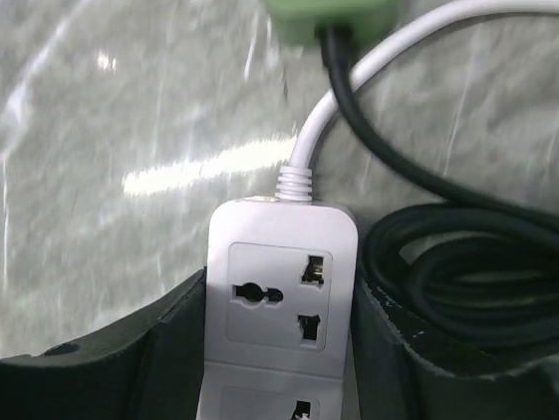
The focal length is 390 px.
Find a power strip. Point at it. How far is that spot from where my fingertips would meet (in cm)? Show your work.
Where the fingertips would meet: at (283, 279), depth ≈ 14.9 cm
Power strip: at (281, 260), depth ≈ 12.4 cm
Forward = object depth - fingertip depth = 12.4 - 14.9 = -2.5 cm
Right of the fingertips ≈ 0.1 cm
Down from the fingertips ≈ -0.9 cm
Distance = √(forward² + right² + down²) = √((-2.5)² + 0.1² + (-0.9)²) = 2.7 cm
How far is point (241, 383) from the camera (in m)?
0.129
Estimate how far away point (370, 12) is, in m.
0.122
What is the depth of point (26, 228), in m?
0.170
